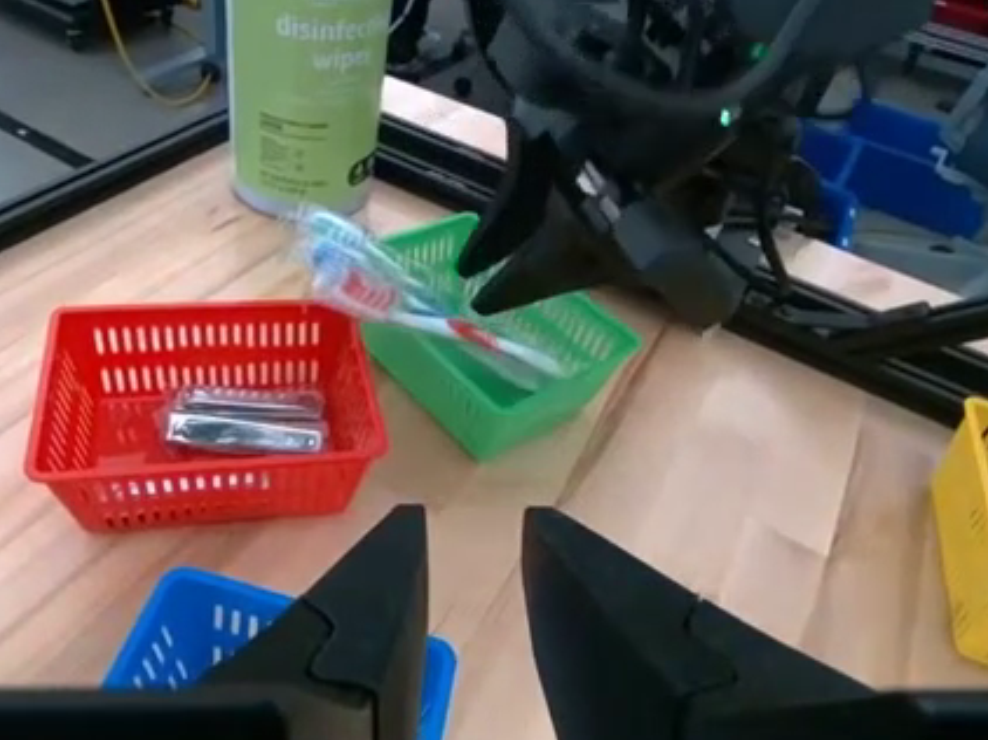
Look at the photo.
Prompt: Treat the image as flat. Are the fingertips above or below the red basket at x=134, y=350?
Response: Below.

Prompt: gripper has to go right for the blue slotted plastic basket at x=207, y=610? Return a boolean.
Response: False

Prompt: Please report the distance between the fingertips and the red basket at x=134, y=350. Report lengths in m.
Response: 0.331 meters.

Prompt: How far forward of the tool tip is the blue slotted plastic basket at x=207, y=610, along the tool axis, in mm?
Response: 151 millimeters.

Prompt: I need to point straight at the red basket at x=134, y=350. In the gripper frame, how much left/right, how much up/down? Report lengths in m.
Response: Left: 0.155 meters, down: 0.049 meters.

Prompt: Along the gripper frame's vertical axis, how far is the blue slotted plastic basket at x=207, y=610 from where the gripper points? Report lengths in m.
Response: Down: 0.114 meters.

